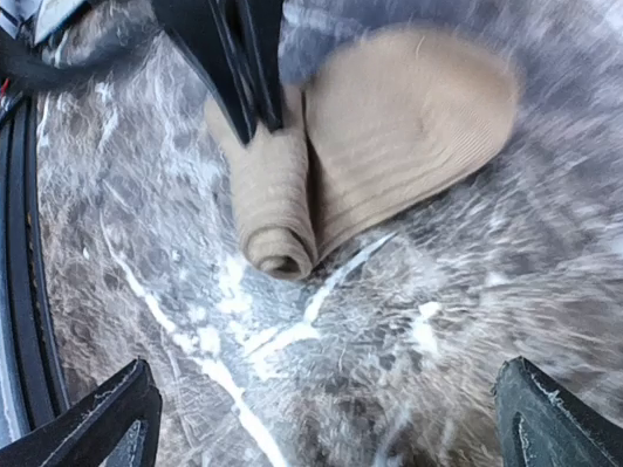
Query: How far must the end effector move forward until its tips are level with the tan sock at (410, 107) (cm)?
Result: 8.8 cm ahead.
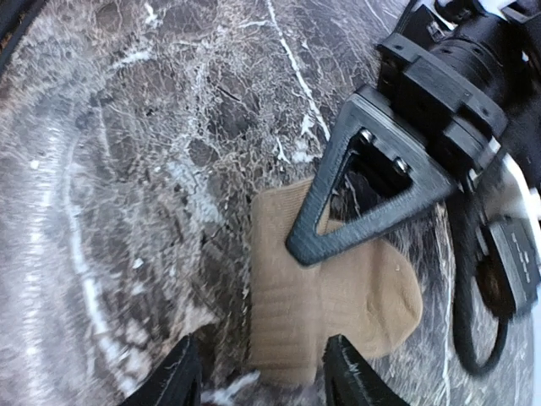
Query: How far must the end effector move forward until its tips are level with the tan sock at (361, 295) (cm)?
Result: 5.3 cm ahead.
